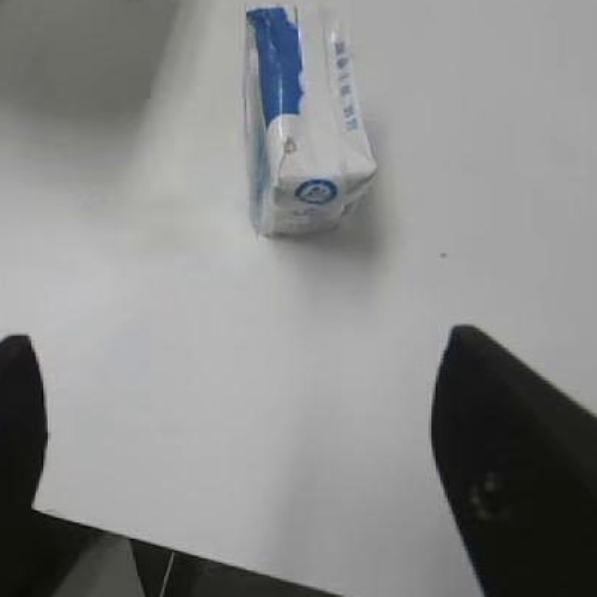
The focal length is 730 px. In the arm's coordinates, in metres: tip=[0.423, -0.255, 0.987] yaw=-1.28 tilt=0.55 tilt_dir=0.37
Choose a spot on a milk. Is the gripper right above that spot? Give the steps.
Milk: at (305, 117)
Spot straight below the gripper: (258, 351)
Offset right in the picture ≈ 0.017 m
Offset up in the picture ≈ 0.077 m
Picture right, in the arm's axes = (cos(yaw), sin(yaw)) = (cos(-1.28), sin(-1.28)) = (0.287, -0.958)
Picture up, in the arm's axes = (-sin(yaw), cos(yaw)) = (0.958, 0.287)
Move = offset right * picture right + offset up * picture up = 0.017 * (0.287, -0.958) + 0.077 * (0.958, 0.287) = (0.079, 0.006) m
Goal = tip + move = (0.423, -0.255) + (0.079, 0.006) = (0.502, -0.249) m
Distance to move = sqrt(0.079^2 + 0.006^2) = 0.079 m
Lined up (within 0.02 m)? 0.079 >= 0.02, so no
